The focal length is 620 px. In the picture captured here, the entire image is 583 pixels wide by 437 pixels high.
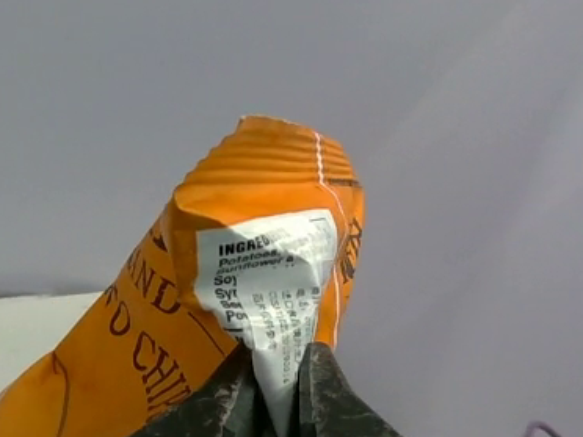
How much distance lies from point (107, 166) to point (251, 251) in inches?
23.00

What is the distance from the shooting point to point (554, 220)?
33.82 inches

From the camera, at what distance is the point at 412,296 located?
3.186 feet

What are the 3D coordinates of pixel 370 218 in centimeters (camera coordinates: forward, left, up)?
(101.3, -13.0, -0.1)

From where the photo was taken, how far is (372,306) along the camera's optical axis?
100.8 centimetres

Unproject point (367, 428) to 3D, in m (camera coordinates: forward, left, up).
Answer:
(0.087, -0.011, -0.030)

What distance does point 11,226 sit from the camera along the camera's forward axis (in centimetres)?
65.2

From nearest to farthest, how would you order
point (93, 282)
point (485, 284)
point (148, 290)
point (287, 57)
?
point (148, 290), point (287, 57), point (93, 282), point (485, 284)

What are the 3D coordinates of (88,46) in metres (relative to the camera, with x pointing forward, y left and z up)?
(0.532, 0.169, 0.142)

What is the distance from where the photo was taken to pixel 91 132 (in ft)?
2.018

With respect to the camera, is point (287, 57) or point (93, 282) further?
point (93, 282)

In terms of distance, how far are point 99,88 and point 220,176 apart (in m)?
0.482

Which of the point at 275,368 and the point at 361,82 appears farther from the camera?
the point at 361,82

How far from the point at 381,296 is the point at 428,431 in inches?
9.02

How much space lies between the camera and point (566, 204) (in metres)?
0.850

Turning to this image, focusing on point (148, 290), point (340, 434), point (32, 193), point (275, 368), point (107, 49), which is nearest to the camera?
point (340, 434)

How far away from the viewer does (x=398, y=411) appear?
979mm

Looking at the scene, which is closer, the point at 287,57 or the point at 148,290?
the point at 148,290

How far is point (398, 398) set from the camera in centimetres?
98.0

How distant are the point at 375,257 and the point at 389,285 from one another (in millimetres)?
52

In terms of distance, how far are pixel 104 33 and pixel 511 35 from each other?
1.926 ft

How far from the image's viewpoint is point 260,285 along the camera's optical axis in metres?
0.122

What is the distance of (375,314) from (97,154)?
0.540 meters
